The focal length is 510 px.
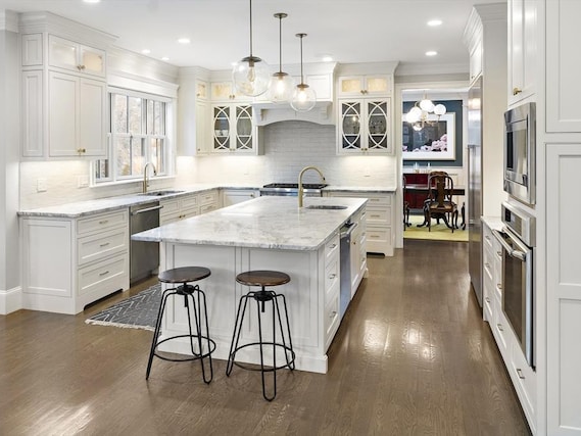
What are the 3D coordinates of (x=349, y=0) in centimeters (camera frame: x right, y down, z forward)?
(48, -178, 419)

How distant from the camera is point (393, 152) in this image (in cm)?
724

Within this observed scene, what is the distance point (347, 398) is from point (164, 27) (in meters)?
3.87

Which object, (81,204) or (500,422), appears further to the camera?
(81,204)

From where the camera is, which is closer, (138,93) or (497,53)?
(497,53)

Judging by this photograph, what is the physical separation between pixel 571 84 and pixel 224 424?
2269mm

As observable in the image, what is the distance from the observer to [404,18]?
4.77 metres

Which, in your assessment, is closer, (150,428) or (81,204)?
(150,428)

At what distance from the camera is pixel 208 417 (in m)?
2.64

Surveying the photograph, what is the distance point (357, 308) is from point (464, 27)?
2968mm

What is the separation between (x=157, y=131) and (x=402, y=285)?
3937mm

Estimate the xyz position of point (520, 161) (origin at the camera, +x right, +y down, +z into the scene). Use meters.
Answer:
(1.15, -0.28, 2.60)

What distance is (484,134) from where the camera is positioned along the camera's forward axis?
4453mm

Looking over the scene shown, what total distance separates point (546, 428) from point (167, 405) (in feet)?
6.14

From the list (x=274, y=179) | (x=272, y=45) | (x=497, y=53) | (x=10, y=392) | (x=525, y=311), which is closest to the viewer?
(x=525, y=311)

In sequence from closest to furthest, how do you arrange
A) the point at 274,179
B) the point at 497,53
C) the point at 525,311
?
the point at 525,311 → the point at 497,53 → the point at 274,179

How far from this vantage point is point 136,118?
256 inches

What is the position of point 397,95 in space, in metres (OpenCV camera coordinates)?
(1.57, -1.79, 7.52)

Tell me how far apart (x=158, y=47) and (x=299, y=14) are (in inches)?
79.9

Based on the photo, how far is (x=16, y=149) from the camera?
445 centimetres

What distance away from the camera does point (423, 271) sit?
619 cm

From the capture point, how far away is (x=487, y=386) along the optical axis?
3.04 metres

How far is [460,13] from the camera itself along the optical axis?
183 inches
